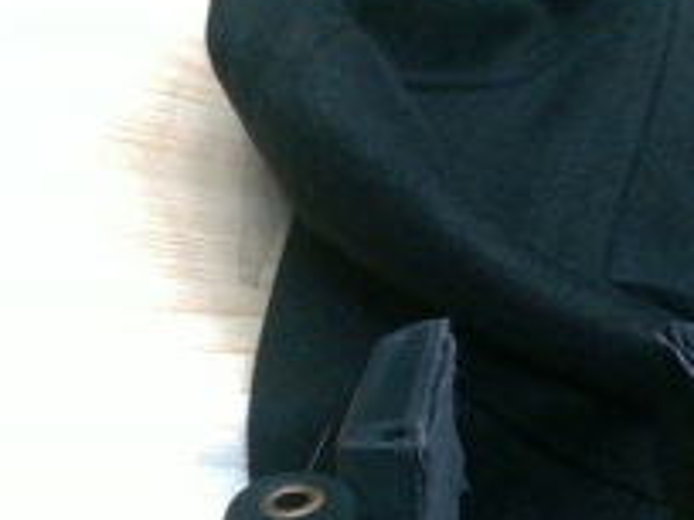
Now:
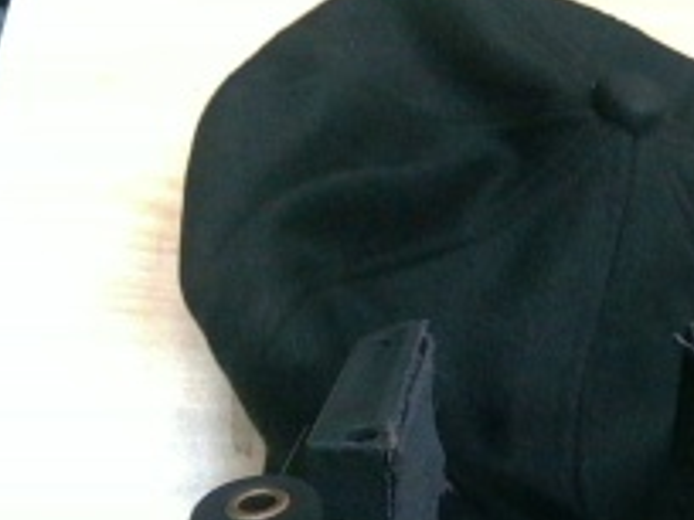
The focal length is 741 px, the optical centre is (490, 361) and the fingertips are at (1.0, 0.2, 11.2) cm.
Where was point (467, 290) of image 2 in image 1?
[498, 126]
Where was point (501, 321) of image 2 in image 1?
[534, 152]
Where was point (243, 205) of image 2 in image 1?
out of view
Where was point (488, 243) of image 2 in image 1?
[519, 87]
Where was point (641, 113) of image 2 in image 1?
out of view
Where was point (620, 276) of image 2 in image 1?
[657, 122]
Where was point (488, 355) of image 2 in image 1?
[518, 183]
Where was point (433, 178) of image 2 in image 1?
[473, 6]
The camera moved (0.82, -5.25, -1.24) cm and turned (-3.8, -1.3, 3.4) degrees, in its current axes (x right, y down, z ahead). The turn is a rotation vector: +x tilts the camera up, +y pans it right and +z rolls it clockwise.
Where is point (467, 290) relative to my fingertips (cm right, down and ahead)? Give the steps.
In image 1: (498, 126)
Lens distortion: small
With the camera's turn undone = (498, 126) rotated by (3.8, 1.3, -3.4) degrees = (499, 70)
Parallax in y = 70 - 290 = -220 px
Pixels from centre = 70 - 361 = -291 px
Depth = (focal length * move down - pixels from centre * move ahead) / parallax = (741 * (-5.25) - (-291) * (-1.24)) / (-220) = (-3890.25 - 360.84) / (-220) = -4251.09 / (-220) = 19.3 cm
Right of the camera = (x - centre x) * depth / focal length = (467 - 490) * 19.3 / 741 = -0.6 cm
Down from the camera = (y - centre y) * depth / focal length = (290 - 361) * 19.3 / 741 = -1.8 cm
Offset = (right, down, depth) - fingertips = (-0.6, -1.8, 19.3) - (1.0, 0.2, 11.2) = (-1.6, -2.0, 8.1) cm
Between the fingers? no
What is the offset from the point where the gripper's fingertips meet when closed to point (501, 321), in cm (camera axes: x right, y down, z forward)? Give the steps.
In image 1: (534, 152)
Lens distortion: small
With the camera's turn undone = (534, 152) rotated by (3.8, 1.3, -3.4) degrees = (538, 95)
Parallax in y = 95 - 321 = -226 px
Pixels from centre = 95 - 361 = -266 px
Depth = (focal length * move down - pixels from centre * move ahead) / parallax = (741 * (-5.25) - (-266) * (-1.24)) / (-226) = (-3890.25 - 329.84) / (-226) = -4220.09 / (-226) = 18.7 cm
Right of the camera = (x - centre x) * depth / focal length = (501 - 490) * 18.7 / 741 = 0.3 cm
Down from the camera = (y - centre y) * depth / focal length = (321 - 361) * 18.7 / 741 = -1.0 cm
Offset = (right, down, depth) - fingertips = (0.3, -1.0, 18.7) - (1.0, 0.2, 11.2) = (-0.7, -1.2, 7.5) cm
Between the fingers? no
